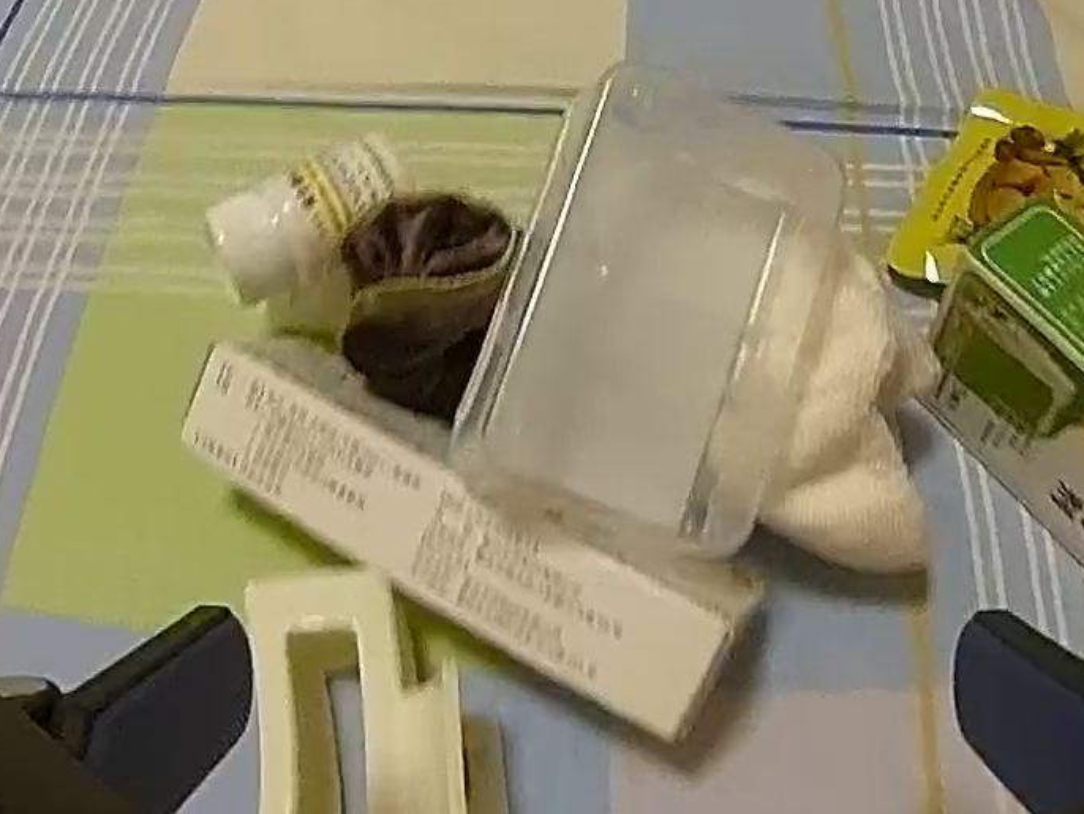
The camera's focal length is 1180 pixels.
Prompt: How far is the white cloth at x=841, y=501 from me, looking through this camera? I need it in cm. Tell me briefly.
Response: Approximately 23.9 cm.

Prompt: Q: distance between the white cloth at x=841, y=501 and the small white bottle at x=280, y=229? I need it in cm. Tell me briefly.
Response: About 13.5 cm, straight-line.

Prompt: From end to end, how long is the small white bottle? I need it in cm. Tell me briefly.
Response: My estimate is 4.6 cm.

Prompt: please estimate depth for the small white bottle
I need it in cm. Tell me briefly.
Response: Its depth is about 25.5 cm.

